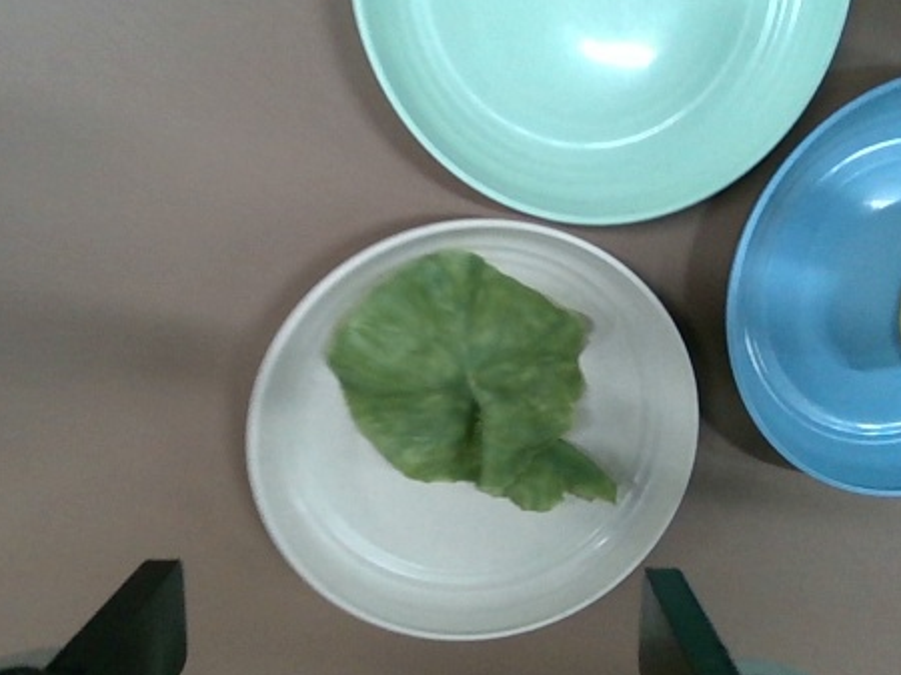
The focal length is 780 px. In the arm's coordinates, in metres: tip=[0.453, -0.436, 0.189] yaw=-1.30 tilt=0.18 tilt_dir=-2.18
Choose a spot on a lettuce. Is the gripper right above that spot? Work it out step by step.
Lettuce: pixel (469, 371)
Spot straight below the gripper: (389, 363)
Offset right in the image ≈ 0.035 m
Offset up in the image ≈ -0.006 m
Image right, in the arm's axes = (cos(yaw), sin(yaw)) = (cos(-1.30), sin(-1.30)) = (0.267, -0.964)
Image up, in the arm's axes = (-sin(yaw), cos(yaw)) = (0.964, 0.267)
Move = offset right × image right + offset up × image up = 0.035 × (0.267, -0.964) + (-0.006) × (0.964, 0.267) = (0.004, -0.035) m
Goal = tip + move = (0.453, -0.436) + (0.004, -0.035) = (0.457, -0.471) m
Distance to move = √(0.004² + (-0.035)²) = 0.035 m
Lined up (within 0.02 m)? 0.035 ≥ 0.02, so no
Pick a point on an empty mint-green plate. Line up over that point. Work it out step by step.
Empty mint-green plate: pixel (599, 3)
Spot straight below the gripper: (389, 363)
Offset right in the image ≈ 0.092 m
Offset up in the image ≈ 0.148 m
Image right, in the arm's axes = (cos(yaw), sin(yaw)) = (cos(-1.30), sin(-1.30)) = (0.267, -0.964)
Image up, in the arm's axes = (-sin(yaw), cos(yaw)) = (0.964, 0.267)
Move = offset right × image right + offset up × image up = 0.092 × (0.267, -0.964) + 0.148 × (0.964, 0.267) = (0.167, -0.049) m
Goal = tip + move = (0.453, -0.436) + (0.167, -0.049) = (0.620, -0.485) m
Distance to move = √(0.167² + (-0.049)²) = 0.174 m
Lined up before the move (within 0.02 m)? 0.174 ≥ 0.02, so no
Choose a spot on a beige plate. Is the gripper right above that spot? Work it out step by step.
Beige plate: pixel (415, 551)
Spot straight below the gripper: (389, 363)
Offset right in the image ≈ 0.008 m
Offset up in the image ≈ -0.097 m
Image right, in the arm's axes = (cos(yaw), sin(yaw)) = (cos(-1.30), sin(-1.30)) = (0.267, -0.964)
Image up, in the arm's axes = (-sin(yaw), cos(yaw)) = (0.964, 0.267)
Move = offset right × image right + offset up × image up = 0.008 × (0.267, -0.964) + (-0.097) × (0.964, 0.267) = (-0.091, -0.034) m
Goal = tip + move = (0.453, -0.436) + (-0.091, -0.034) = (0.362, -0.470) m
Distance to move = √((-0.091)² + (-0.034)²) = 0.097 m
Lined up (within 0.02 m)? 0.097 ≥ 0.02, so no
